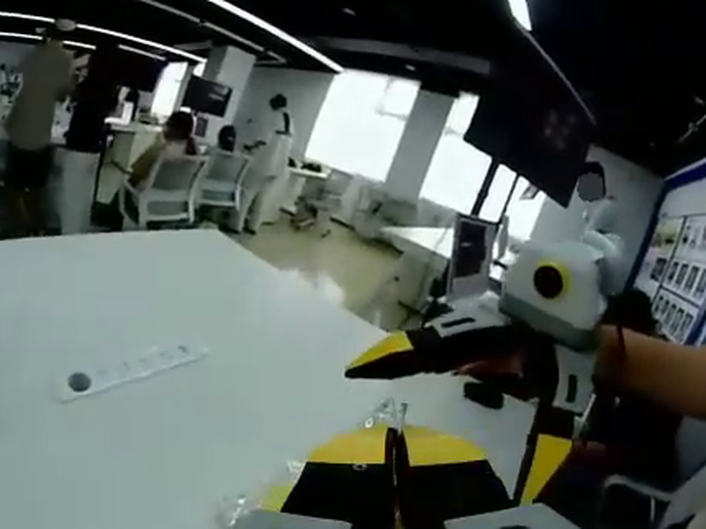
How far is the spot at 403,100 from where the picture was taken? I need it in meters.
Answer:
5.053 meters.
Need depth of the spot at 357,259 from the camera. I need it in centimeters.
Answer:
428.1 centimeters.
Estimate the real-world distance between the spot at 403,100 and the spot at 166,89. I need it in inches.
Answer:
182.6 inches.
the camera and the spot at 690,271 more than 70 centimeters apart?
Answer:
Yes.
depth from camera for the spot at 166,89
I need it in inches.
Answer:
216.8 inches.
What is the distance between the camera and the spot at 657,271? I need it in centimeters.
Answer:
257.1 centimeters.
